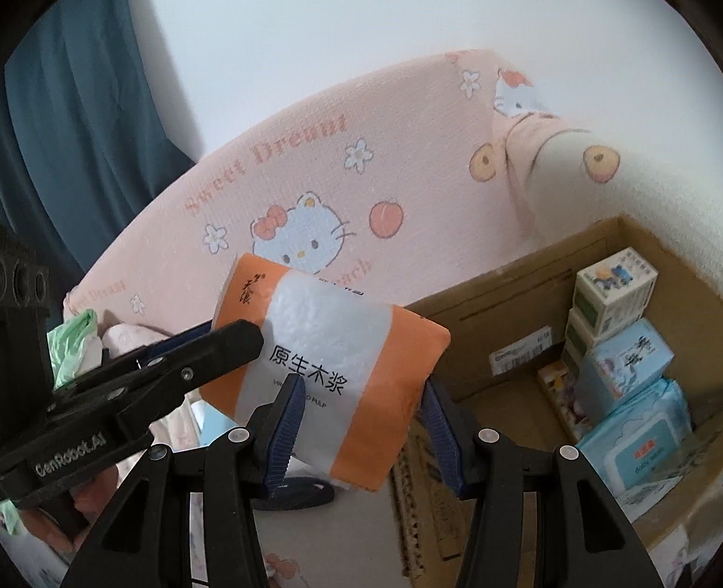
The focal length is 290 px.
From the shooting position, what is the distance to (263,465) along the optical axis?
65 mm

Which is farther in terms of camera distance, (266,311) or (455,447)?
(266,311)

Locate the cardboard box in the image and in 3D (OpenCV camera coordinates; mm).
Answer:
[513, 316], at (152, 22, 260)

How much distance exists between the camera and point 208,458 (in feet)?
0.199

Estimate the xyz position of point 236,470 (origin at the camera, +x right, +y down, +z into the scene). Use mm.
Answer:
(-32, 45, 59)

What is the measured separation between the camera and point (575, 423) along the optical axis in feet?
0.794

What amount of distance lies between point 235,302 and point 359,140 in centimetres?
43.8

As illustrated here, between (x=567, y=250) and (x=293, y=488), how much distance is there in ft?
1.380

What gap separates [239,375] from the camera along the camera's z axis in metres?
0.130

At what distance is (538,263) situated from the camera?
23.3 centimetres

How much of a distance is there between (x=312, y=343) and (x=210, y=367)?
4.6 cm

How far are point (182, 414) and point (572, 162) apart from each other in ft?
2.313

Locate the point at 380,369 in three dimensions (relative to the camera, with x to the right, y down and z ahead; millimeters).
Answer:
(8, 31, 117)

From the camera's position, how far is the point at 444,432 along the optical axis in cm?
8.1

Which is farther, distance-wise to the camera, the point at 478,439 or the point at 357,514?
the point at 357,514

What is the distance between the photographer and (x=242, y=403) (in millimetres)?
128

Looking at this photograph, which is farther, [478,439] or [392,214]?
[392,214]

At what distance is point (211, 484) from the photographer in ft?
0.170
